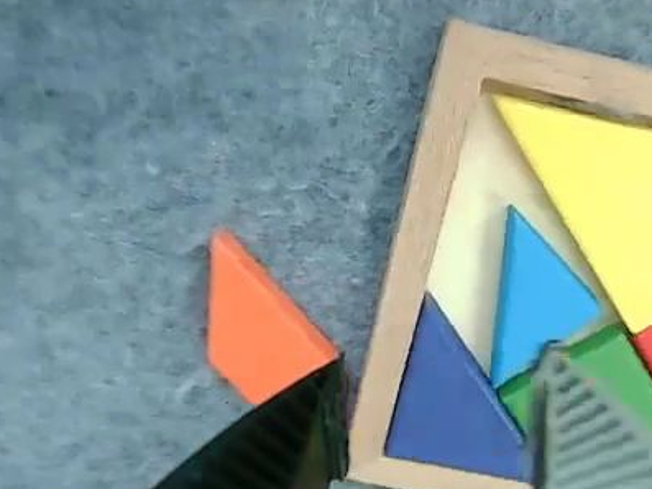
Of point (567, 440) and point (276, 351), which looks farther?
point (276, 351)

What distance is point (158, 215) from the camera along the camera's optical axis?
187 millimetres

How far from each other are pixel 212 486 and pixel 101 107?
109 mm

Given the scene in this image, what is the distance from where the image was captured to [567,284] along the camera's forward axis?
175 millimetres

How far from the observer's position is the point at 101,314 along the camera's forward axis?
0.653ft

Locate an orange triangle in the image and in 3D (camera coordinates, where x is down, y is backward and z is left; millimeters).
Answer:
[257, 329], at (21, -187, 17)

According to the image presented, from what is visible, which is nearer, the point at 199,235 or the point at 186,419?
the point at 199,235

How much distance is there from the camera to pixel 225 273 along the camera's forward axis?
182 mm

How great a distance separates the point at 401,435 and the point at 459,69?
3.78 inches

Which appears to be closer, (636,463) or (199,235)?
(636,463)

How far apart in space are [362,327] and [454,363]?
0.026 meters

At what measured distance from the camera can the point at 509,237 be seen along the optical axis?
0.173 m

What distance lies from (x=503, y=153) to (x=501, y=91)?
0.016 m

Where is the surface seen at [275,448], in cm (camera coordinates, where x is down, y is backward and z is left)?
(2.9, -10.7, 0.7)

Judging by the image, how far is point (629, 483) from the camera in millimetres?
89

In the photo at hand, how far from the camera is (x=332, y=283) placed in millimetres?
190

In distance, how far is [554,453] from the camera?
0.095 m

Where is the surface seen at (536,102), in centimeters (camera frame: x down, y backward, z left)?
(-3.1, -16.1, -4.6)
